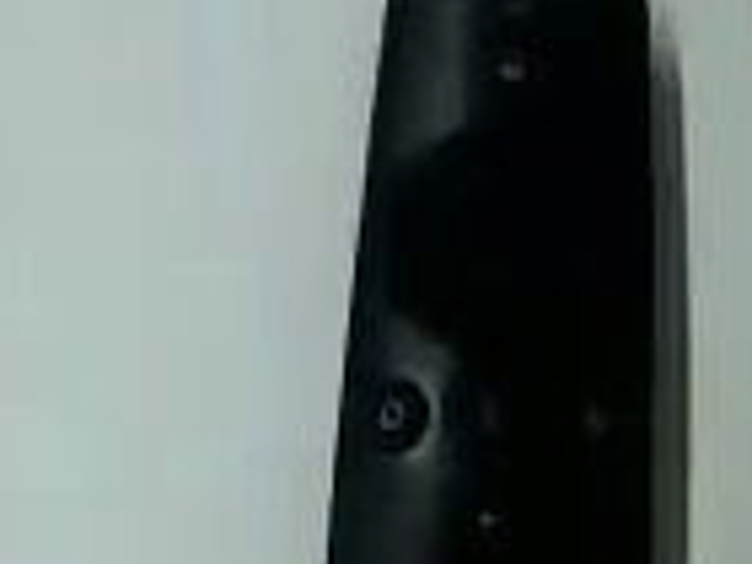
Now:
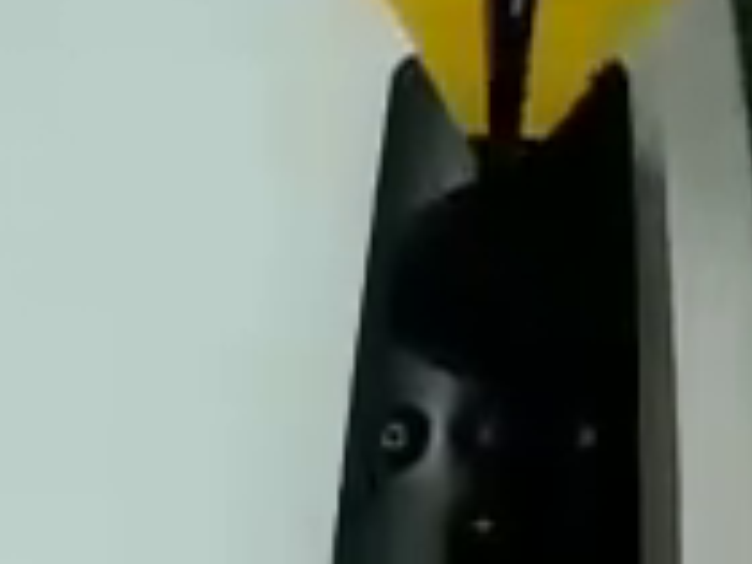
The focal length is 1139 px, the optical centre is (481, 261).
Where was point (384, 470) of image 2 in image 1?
[382, 447]
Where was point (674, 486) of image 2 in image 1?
[686, 453]
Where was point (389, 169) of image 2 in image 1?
[381, 101]
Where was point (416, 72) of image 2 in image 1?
out of view
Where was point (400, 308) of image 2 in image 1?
[398, 267]
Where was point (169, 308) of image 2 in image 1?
[150, 255]
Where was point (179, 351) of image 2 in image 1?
[162, 303]
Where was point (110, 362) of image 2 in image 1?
[89, 316]
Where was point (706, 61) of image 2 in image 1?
out of view
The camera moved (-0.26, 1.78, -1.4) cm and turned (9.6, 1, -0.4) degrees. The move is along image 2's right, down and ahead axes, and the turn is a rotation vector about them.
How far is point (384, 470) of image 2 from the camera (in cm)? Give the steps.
In image 1: (382, 447)
Lens distortion: small
With the camera's turn undone = (382, 447) rotated by (-9.6, -1, 0.4) degrees = (355, 650)
Disparity in y = 650 - 470 = 180 px
Pixels from centre = 650 - 261 = 389 px
Depth = (focal length × move down - pixels from centre × move ahead) / disparity = (1139 × 1.78 - 389 × (-1.4)) / 180 = (2027.42 - (-544.6)) / 180 = 2572.02 / 180 = 14.3 cm
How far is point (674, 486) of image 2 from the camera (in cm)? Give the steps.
In image 1: (686, 453)
Lens distortion: small
With the camera's turn undone = (686, 453) rotated by (-9.6, -1, 0.4) degrees = (672, 657)
Disparity in y = 657 - 486 = 171 px
Pixels from centre = 657 - 261 = 396 px
Depth = (focal length × move down - pixels from centre × move ahead) / disparity = (1139 × 1.78 - 396 × (-1.4)) / 171 = (2027.42 - (-554.4)) / 171 = 2581.82 / 171 = 15.1 cm
